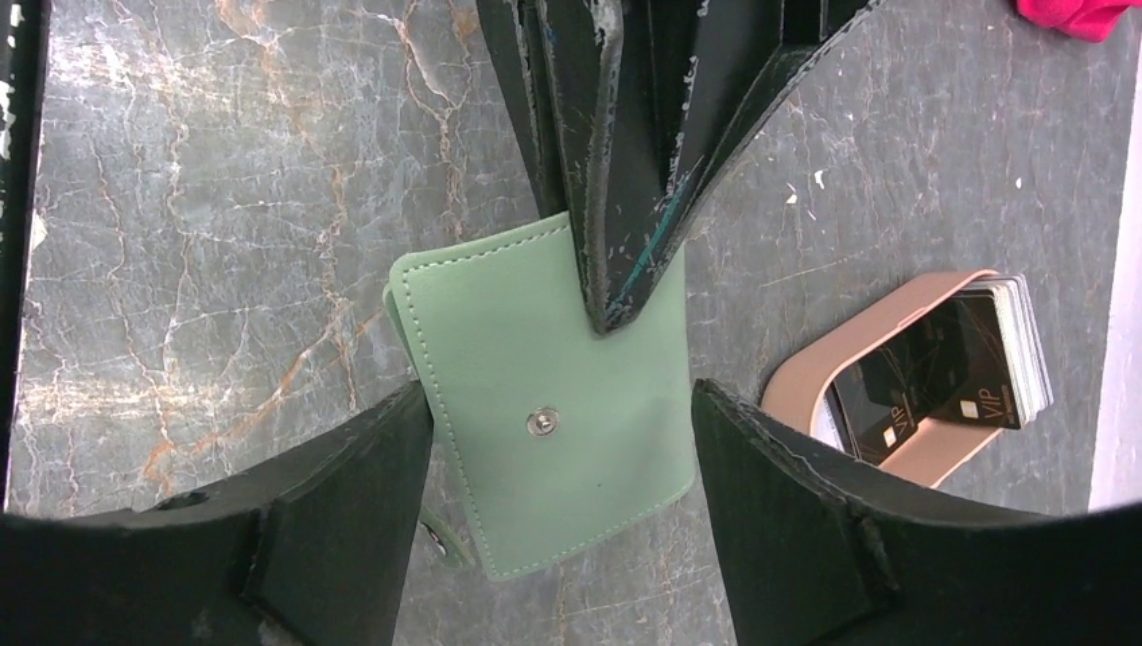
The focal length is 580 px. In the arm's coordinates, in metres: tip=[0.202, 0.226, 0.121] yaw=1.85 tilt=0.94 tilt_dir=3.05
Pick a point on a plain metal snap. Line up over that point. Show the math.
Plain metal snap: at (544, 417)
Going straight down, the gripper lands at: (560, 389)
Gap right in the image ≈ -0.003 m
Gap up in the image ≈ -0.007 m
Image right, in the arm's axes = (cos(yaw), sin(yaw)) = (cos(1.85), sin(1.85)) = (-0.276, 0.961)
Image up, in the arm's axes = (-sin(yaw), cos(yaw)) = (-0.961, -0.276)
Move = gap right × image right + gap up × image up = -0.003 × (-0.276, 0.961) + (-0.007) × (-0.961, -0.276) = (0.008, -0.001) m
Goal = tip + move = (0.202, 0.226) + (0.008, -0.001) = (0.210, 0.225) m
Distance to move = √(0.008² + (-0.001)²) = 0.008 m
Lined up to begin with (within 0.02 m)? 0.008 < 0.02, so yes
